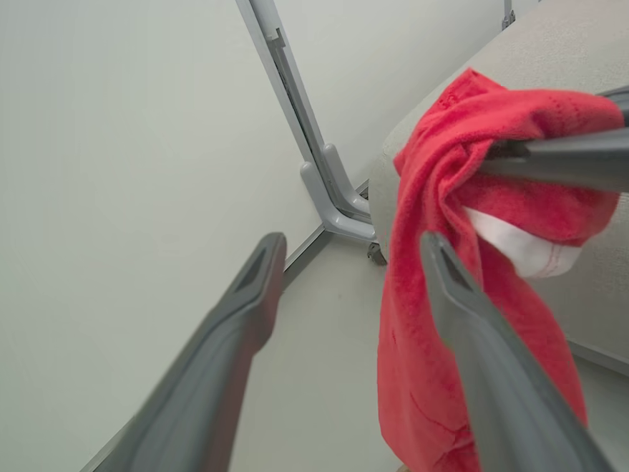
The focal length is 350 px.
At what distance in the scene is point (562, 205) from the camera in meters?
0.115

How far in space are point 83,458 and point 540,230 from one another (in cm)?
78.4

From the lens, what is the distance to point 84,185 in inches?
20.86

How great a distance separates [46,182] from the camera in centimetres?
50.0

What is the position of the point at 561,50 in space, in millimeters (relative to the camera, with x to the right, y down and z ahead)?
(376, -284, 468)

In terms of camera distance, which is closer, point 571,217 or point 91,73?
point 571,217

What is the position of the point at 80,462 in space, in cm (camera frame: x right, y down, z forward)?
(-38.4, 37.4, 62.7)

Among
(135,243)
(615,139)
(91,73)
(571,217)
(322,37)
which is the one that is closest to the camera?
(615,139)

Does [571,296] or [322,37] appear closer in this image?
[571,296]

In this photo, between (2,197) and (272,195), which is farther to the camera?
(272,195)

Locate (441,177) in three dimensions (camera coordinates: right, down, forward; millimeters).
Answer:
(44, -20, 116)

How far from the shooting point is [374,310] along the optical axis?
2.375 feet

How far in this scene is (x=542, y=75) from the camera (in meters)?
0.436

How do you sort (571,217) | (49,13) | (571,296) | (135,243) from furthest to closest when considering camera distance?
1. (135,243)
2. (49,13)
3. (571,296)
4. (571,217)

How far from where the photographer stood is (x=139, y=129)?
0.557 m

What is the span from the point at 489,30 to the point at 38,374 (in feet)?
5.216

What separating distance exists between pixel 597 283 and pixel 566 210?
0.303 m

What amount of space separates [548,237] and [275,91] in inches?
26.12

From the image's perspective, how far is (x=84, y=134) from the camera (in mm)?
513

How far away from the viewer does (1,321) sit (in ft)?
1.663

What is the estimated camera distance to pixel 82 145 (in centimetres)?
51.5

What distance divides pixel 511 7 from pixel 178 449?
1750 millimetres

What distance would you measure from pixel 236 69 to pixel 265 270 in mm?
629
